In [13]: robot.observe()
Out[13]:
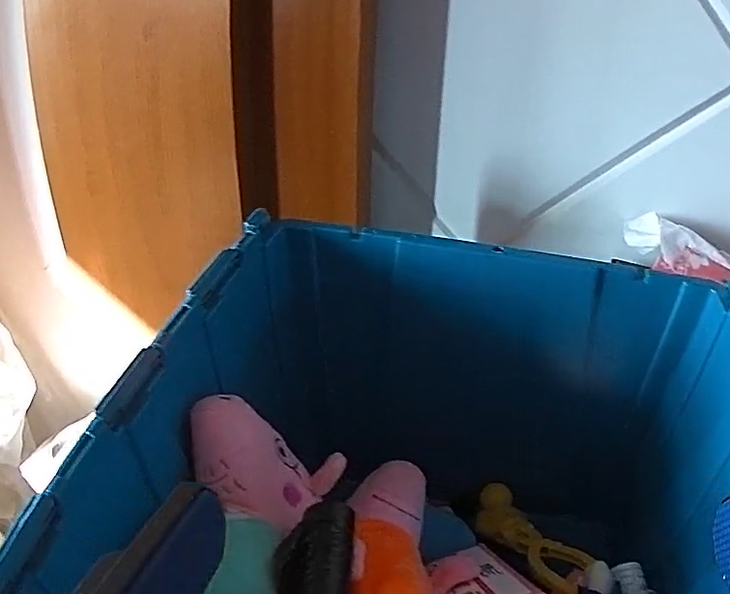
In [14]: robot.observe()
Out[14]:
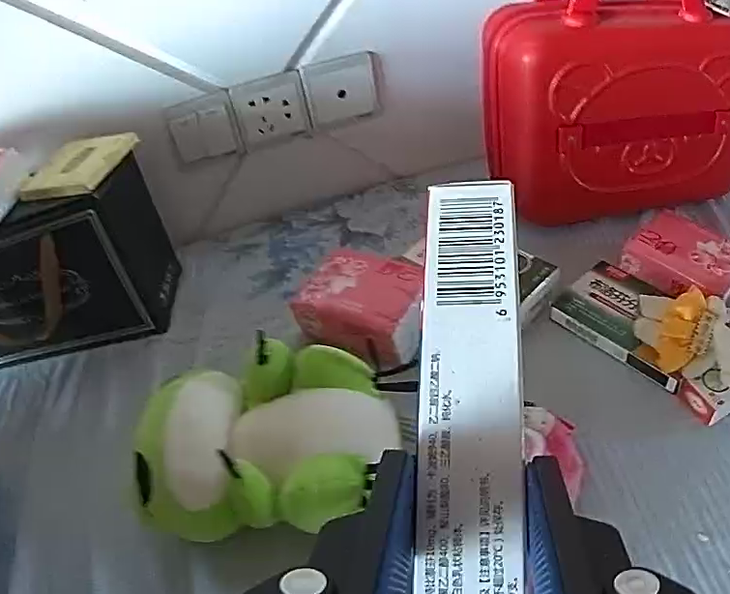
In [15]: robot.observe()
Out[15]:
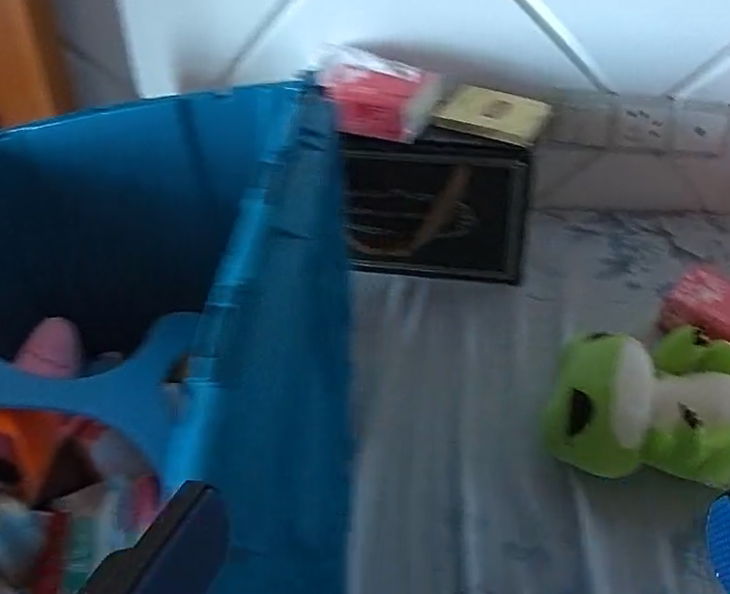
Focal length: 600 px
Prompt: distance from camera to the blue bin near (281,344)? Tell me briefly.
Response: Roughly 0.272 m.

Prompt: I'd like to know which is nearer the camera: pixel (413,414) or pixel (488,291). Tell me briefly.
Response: Pixel (413,414) is the nearer one.

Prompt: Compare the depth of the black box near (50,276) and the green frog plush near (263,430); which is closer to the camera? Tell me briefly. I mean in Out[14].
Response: It looks like the green frog plush is nearer.

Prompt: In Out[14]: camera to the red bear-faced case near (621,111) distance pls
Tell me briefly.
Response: The depth is 0.527 m.

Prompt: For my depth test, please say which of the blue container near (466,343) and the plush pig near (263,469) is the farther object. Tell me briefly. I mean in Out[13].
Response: My answer is the blue container.

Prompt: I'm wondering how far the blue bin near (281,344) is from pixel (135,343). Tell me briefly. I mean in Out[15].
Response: Just about 0.418 m.

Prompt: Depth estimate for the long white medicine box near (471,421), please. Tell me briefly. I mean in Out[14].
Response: 0.119 m from the camera.

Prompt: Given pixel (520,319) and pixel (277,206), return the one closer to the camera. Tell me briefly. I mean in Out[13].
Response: Pixel (520,319) is closer to the camera.

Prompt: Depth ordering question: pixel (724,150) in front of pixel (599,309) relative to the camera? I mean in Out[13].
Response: nope

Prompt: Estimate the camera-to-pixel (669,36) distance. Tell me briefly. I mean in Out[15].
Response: Approximately 0.616 m.

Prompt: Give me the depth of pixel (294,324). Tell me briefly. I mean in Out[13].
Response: Roughly 0.517 m.

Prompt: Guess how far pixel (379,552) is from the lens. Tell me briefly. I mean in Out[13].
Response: Depth: 0.340 m.

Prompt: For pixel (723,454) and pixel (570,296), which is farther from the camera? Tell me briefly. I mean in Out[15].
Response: Pixel (570,296) is the more distant one.

